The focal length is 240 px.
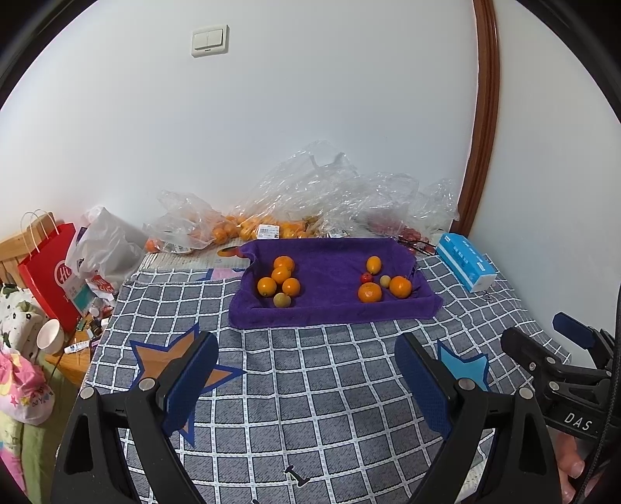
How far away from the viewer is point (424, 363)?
0.083 metres

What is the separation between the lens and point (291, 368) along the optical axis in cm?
31.2

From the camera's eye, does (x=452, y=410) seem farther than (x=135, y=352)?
No

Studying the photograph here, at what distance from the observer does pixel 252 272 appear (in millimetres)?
419

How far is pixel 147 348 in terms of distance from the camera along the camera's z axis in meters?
0.302

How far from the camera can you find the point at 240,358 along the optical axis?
31.4 cm

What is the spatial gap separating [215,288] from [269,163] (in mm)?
338

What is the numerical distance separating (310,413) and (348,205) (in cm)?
43.8

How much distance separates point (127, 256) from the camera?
0.515 meters

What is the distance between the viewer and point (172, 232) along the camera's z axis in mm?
381

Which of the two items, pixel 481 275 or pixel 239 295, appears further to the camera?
pixel 481 275

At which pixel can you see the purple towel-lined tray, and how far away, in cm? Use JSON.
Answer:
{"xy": [330, 310], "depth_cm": 36.4}

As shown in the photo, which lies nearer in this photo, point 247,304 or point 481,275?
point 247,304

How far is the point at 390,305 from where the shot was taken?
0.377 m

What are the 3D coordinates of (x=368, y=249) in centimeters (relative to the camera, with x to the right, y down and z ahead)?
(14.3, -4.5, 53.8)

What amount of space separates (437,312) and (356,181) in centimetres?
32.2

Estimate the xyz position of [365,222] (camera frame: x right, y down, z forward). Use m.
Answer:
(0.139, -0.112, 0.547)

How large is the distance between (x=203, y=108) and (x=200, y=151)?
0.114 m
